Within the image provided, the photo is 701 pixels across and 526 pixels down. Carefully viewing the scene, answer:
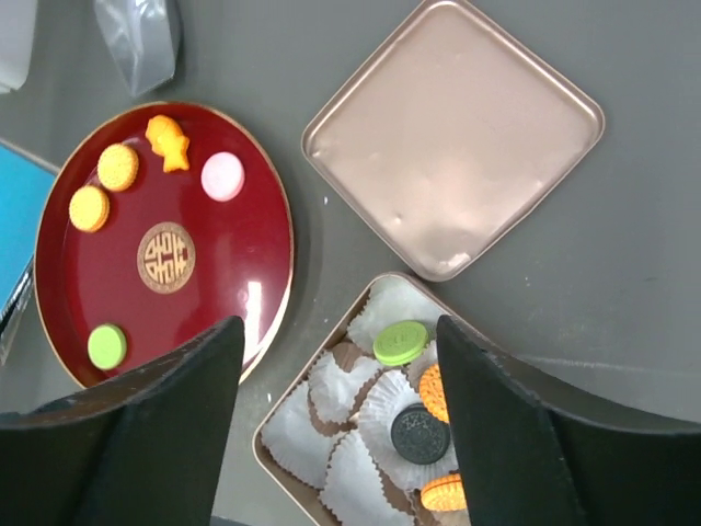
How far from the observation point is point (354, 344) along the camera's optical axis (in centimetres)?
35.0

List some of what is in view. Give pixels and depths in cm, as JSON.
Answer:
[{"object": "red plate", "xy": [234, 263], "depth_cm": 40.5}]

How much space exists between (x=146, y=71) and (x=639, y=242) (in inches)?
19.01

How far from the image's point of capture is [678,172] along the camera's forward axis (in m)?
0.307

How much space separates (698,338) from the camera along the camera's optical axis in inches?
11.71

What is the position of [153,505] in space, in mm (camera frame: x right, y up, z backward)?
(-37, -45, -79)

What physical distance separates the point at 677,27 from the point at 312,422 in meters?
0.410

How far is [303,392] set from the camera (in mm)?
354

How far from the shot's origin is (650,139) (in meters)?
0.314

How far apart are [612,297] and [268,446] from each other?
0.289 meters

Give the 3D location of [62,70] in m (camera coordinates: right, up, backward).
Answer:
(-0.334, 0.227, -0.492)

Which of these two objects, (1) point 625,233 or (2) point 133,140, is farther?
(2) point 133,140

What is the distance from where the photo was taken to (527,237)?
1.098 feet

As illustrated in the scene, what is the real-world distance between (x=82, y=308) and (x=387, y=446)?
350 mm

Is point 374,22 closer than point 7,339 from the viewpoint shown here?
Yes

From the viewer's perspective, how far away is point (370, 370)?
1.128 ft

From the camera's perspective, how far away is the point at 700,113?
30.5 centimetres

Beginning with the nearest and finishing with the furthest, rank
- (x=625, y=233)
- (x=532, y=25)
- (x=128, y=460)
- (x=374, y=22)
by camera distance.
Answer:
(x=128, y=460) < (x=625, y=233) < (x=532, y=25) < (x=374, y=22)
